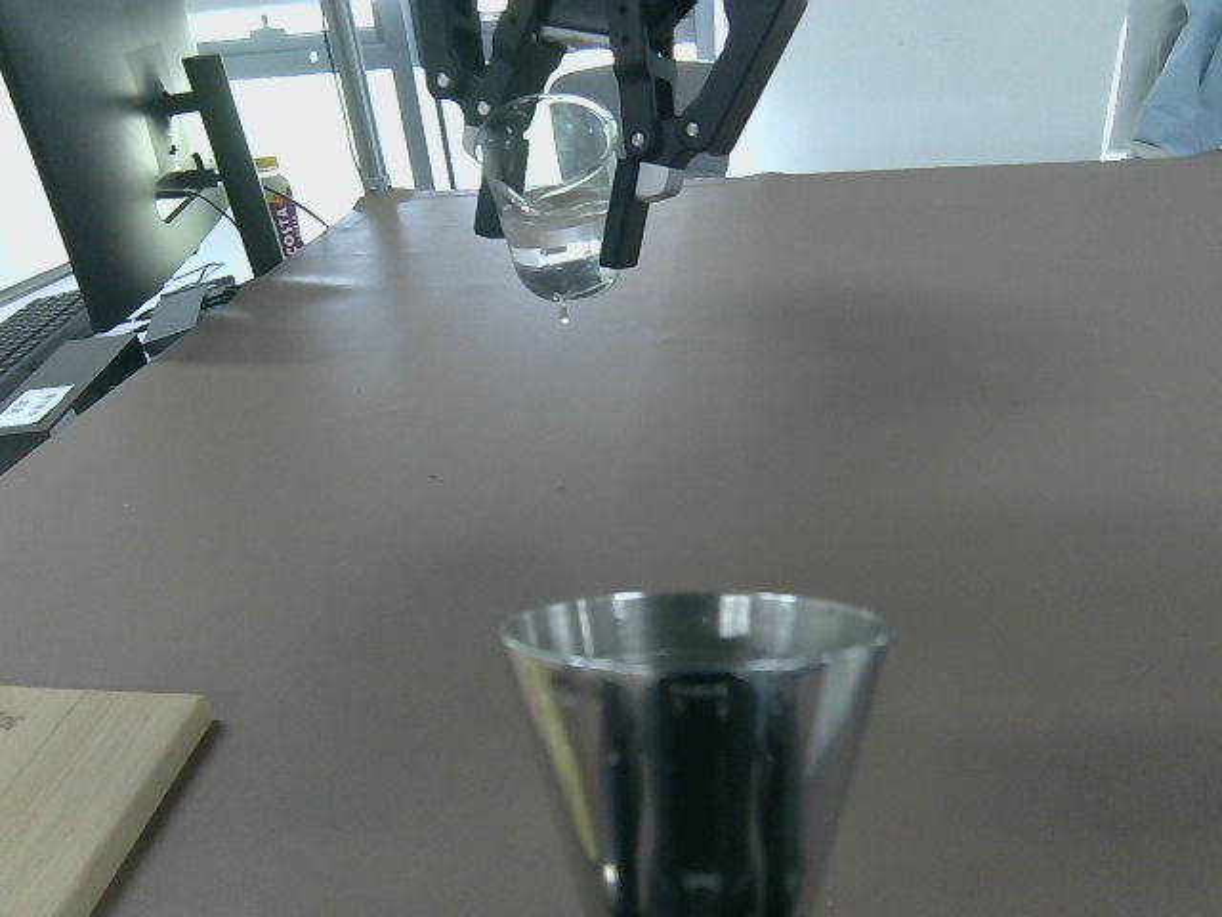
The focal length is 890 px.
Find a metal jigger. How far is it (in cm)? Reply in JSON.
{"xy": [697, 717], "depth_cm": 8.8}
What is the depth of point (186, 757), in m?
0.417
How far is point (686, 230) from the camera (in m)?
1.055
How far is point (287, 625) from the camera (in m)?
0.500
